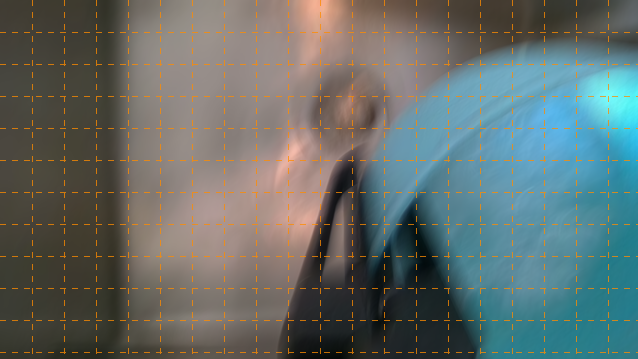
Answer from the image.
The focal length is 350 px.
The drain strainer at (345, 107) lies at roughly 16.7 inches from the camera.
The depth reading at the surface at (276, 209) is 16.5 inches.
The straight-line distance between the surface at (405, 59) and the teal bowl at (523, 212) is 12.1 inches.
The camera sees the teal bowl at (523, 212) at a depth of 6.7 inches.
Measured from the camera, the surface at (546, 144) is 6.1 inches away.
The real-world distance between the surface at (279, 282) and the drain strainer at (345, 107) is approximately 8.9 inches.
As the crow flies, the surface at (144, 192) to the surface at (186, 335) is 6.7 inches.
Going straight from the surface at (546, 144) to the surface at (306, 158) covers 11.5 inches.
